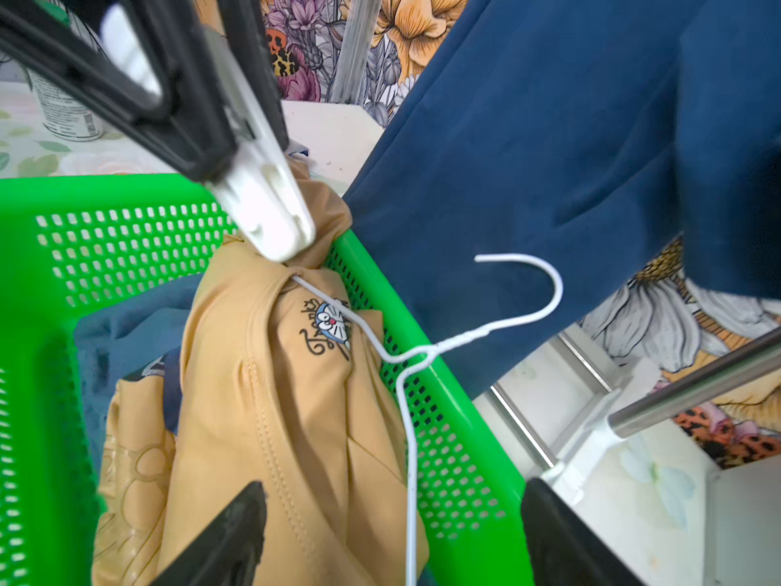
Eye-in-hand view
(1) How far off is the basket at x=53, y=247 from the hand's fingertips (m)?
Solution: 0.266 m
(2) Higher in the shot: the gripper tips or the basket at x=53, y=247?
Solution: the basket at x=53, y=247
